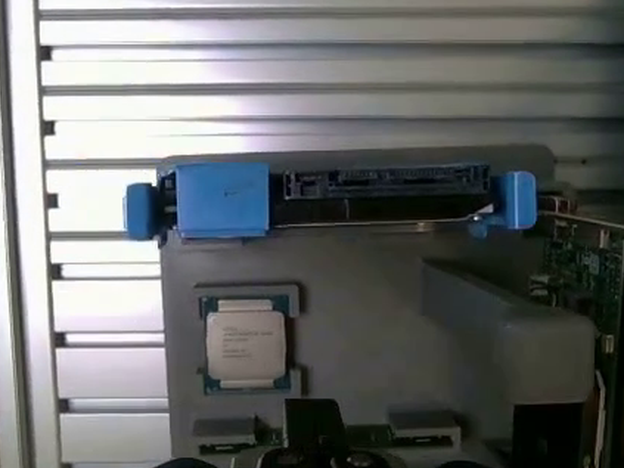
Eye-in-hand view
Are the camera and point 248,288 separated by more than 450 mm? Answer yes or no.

No

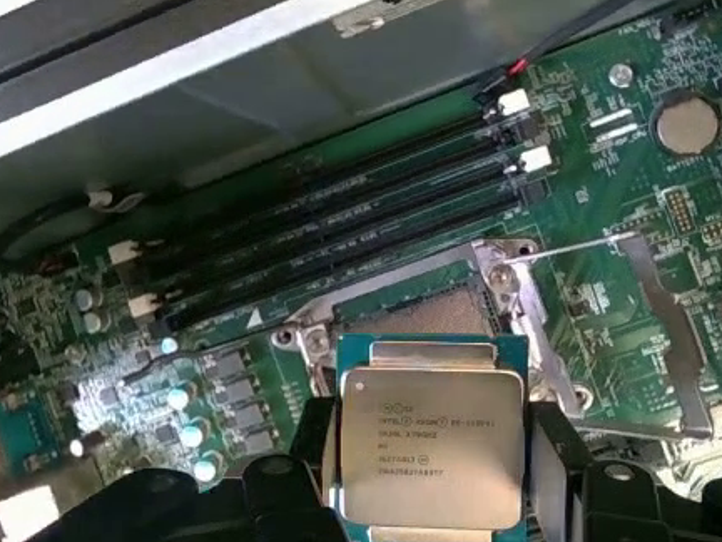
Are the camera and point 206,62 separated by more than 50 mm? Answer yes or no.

Yes

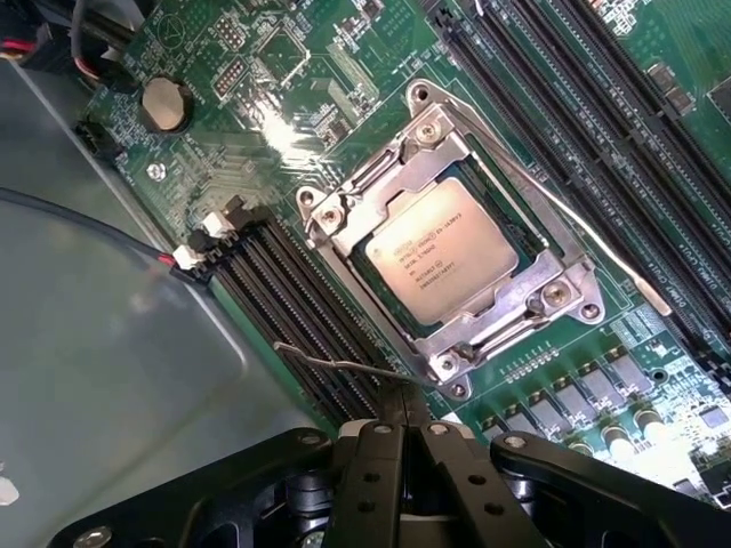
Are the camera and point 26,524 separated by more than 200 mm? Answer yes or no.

No

